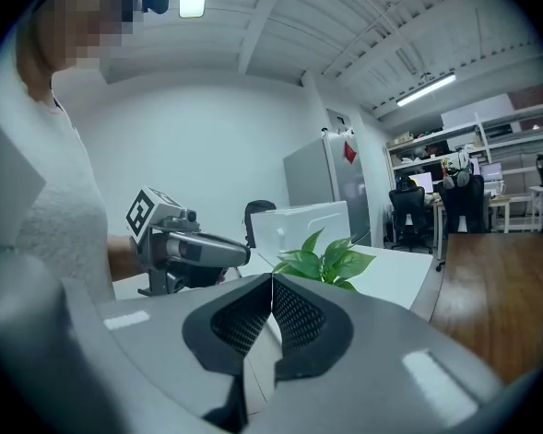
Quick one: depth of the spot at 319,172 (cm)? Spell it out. ninety-nine centimetres
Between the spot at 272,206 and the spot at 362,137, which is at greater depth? the spot at 362,137
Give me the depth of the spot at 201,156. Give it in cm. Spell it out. one hundred ten centimetres
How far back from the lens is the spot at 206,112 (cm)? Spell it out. one hundred ten centimetres
